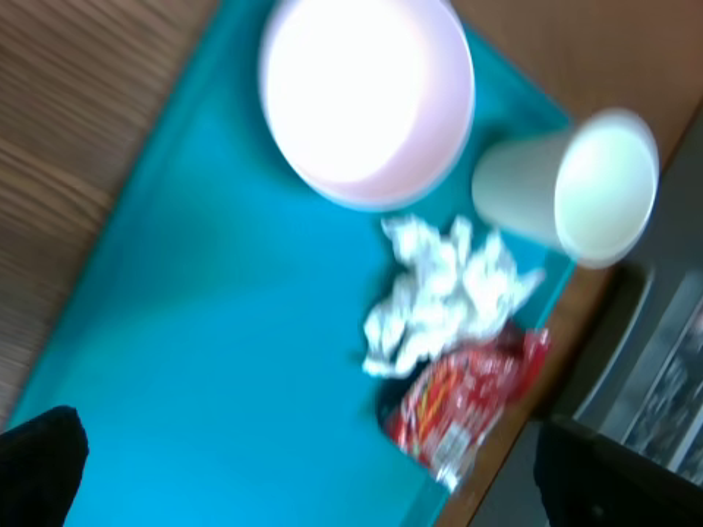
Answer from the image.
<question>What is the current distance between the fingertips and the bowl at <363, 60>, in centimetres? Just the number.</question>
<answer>23.1</answer>
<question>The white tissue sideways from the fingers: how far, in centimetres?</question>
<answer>9.8 to the right</answer>
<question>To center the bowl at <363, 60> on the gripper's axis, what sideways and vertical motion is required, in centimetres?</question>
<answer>2.9 to the right, then 5.8 up</answer>
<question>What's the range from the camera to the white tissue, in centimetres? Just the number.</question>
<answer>31.0</answer>
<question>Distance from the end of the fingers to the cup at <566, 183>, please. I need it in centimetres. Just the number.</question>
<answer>24.2</answer>
